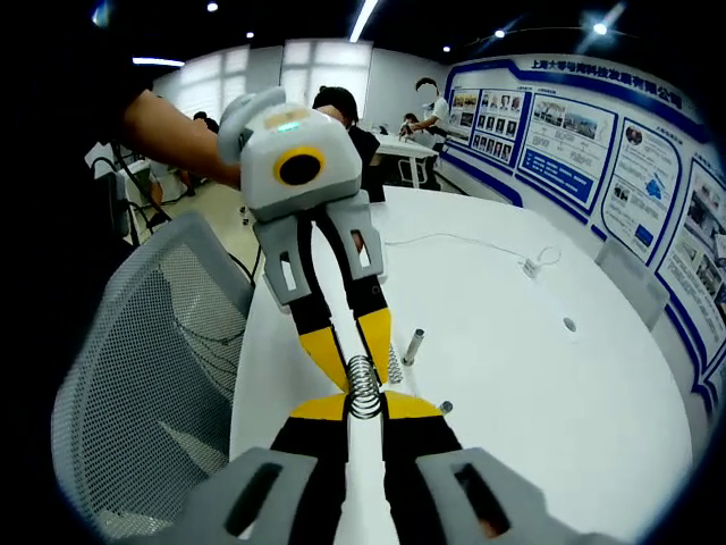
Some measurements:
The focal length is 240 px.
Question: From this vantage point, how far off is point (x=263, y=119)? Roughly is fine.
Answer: That's 10 cm.

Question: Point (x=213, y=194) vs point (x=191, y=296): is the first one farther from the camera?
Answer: yes

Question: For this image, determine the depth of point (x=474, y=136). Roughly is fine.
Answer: Close to 294 cm.

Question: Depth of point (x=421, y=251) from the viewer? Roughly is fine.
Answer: Its depth is about 50 cm.

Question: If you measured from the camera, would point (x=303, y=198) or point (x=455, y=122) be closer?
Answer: Should be point (x=303, y=198).

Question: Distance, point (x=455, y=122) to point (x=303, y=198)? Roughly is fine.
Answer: Straight line: 454 cm.

